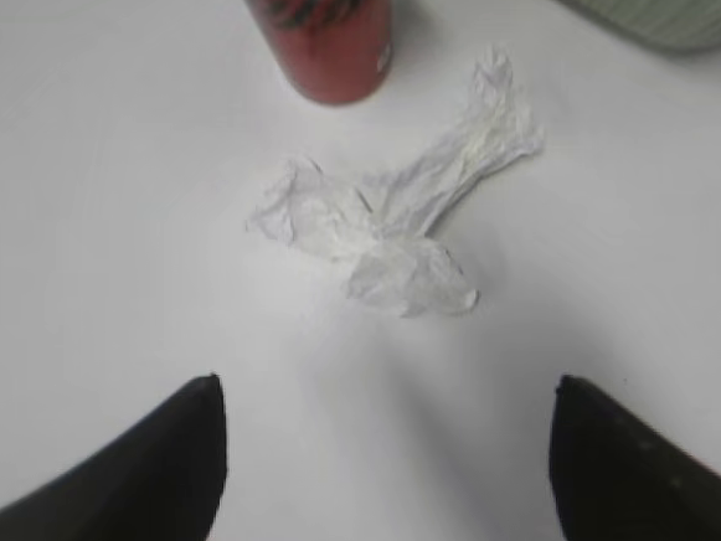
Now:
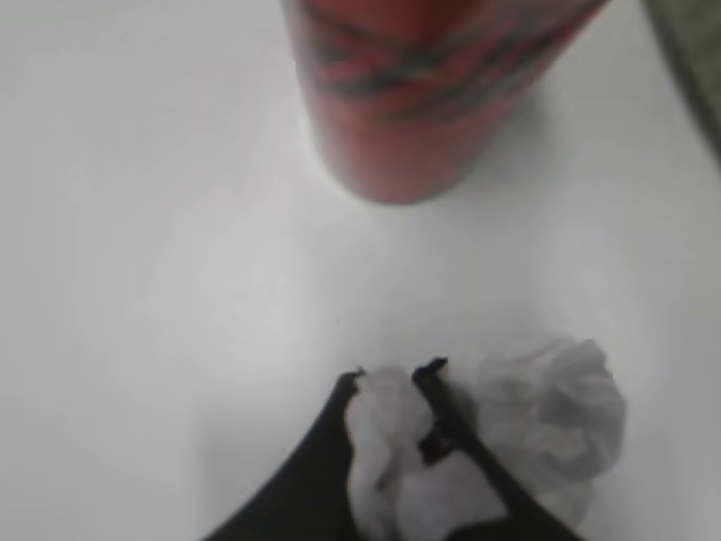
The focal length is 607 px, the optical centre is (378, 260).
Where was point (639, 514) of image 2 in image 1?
[578, 209]
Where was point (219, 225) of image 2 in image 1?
[258, 148]
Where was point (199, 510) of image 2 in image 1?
[318, 314]
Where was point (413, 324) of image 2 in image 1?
[396, 156]
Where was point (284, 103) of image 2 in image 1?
[265, 61]
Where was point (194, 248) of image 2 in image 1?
[249, 168]
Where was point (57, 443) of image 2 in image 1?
[221, 310]
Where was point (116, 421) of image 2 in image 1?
[249, 284]
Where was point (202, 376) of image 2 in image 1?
[287, 238]
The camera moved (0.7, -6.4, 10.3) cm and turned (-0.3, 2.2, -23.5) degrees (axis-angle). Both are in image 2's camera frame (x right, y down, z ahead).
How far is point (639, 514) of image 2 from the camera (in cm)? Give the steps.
Match in image 1: (578, 209)
Lens distortion: small
Corrected for the turn = (578, 209) rotated by (0.3, -2.2, 23.5) degrees = (557, 285)
Disparity in y = 285 - 514 = -229 px
Pixels from centre = 285 - 260 = 25 px
Depth = (focal length · move down - pixels from centre · move ahead) / disparity = (607 · (-6.4) - 25 · 10.3) / (-229) = (-3884.8 - 257.5) / (-229) = -4142.3 / (-229) = 18.1 cm
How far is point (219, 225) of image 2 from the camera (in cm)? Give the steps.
Match in image 1: (258, 148)
Lens distortion: small
Corrected for the turn = (258, 148) rotated by (0.3, -2.2, 23.5) degrees = (290, 100)
Disparity in y = 100 - 225 = -125 px
Pixels from centre = 100 - 260 = -160 px
Depth = (focal length · move down - pixels from centre · move ahead) / disparity = (607 · (-6.4) - (-160) · 10.3) / (-125) = (-3884.8 - (-1648)) / (-125) = -2236.8 / (-125) = 17.9 cm
